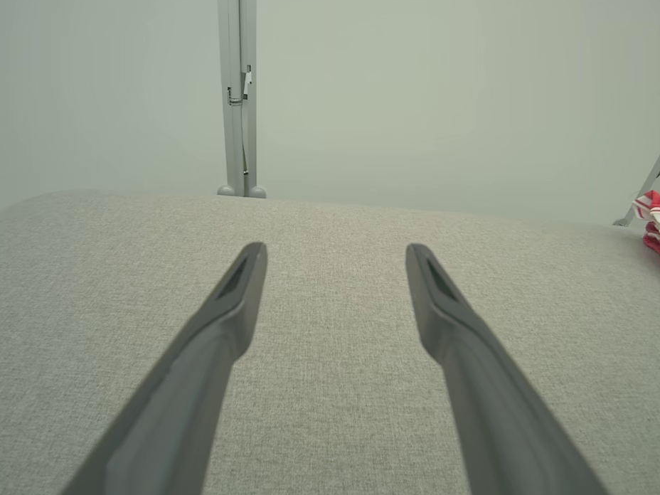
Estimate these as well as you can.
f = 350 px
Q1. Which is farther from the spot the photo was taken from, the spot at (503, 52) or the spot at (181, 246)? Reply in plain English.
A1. Of the spot at (503, 52) and the spot at (181, 246), the one with the larger depth is the spot at (503, 52).

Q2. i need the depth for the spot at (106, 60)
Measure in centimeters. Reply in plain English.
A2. From the lens, the spot at (106, 60) is about 59.3 cm away.

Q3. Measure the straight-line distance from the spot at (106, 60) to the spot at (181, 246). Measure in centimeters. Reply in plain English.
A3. The distance from the spot at (106, 60) to the spot at (181, 246) is 49.5 cm.

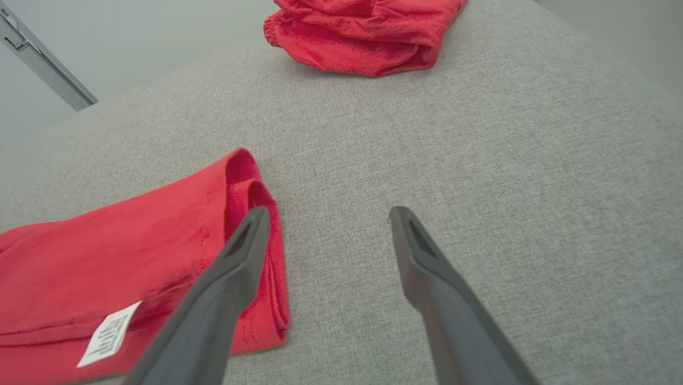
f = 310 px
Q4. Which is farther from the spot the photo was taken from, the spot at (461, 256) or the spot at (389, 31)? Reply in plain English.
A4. Of the spot at (461, 256) and the spot at (389, 31), the one with the larger depth is the spot at (389, 31).

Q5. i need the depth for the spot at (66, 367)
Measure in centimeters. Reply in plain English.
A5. From the lens, the spot at (66, 367) is about 16.4 cm away.

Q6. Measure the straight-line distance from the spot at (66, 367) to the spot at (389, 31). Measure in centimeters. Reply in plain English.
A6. The distance from the spot at (66, 367) to the spot at (389, 31) is 29.8 cm.

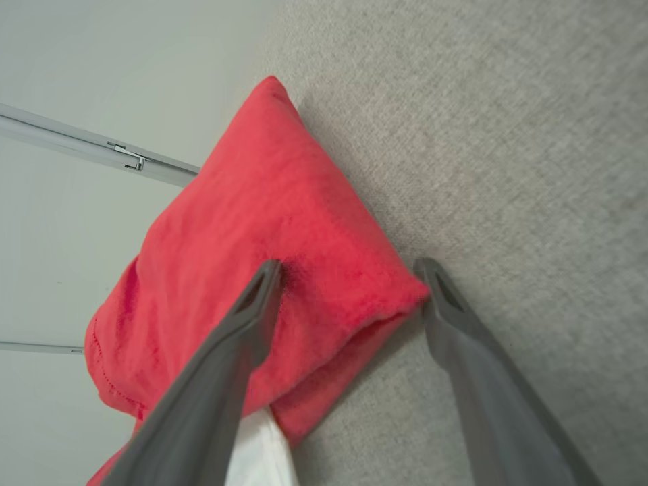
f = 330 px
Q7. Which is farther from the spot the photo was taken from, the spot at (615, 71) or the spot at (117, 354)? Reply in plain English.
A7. Of the spot at (615, 71) and the spot at (117, 354), the one with the larger depth is the spot at (117, 354).

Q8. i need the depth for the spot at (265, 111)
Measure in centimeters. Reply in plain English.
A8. From the lens, the spot at (265, 111) is about 13.7 cm away.

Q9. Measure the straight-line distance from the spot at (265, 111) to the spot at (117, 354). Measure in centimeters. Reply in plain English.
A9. The distance from the spot at (265, 111) to the spot at (117, 354) is 15.4 cm.

